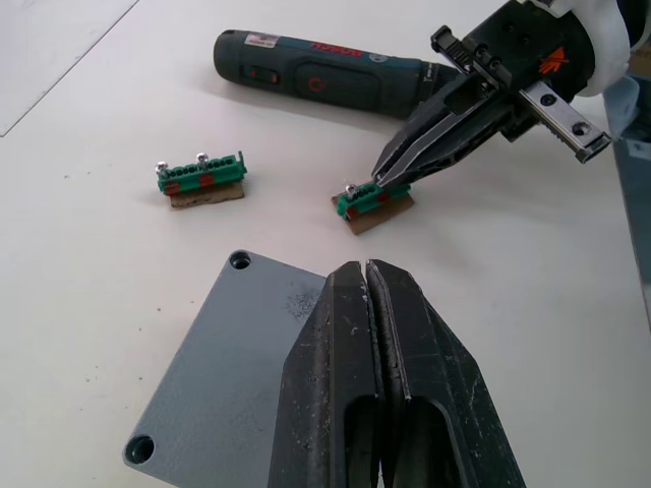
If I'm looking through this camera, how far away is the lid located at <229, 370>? 12.3 centimeters
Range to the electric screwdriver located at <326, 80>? 24.8 centimeters
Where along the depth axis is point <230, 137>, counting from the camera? 25.2 centimeters
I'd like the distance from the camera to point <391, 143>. 21.9 centimeters
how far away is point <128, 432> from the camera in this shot 15.8 centimeters
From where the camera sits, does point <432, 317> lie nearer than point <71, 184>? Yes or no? yes
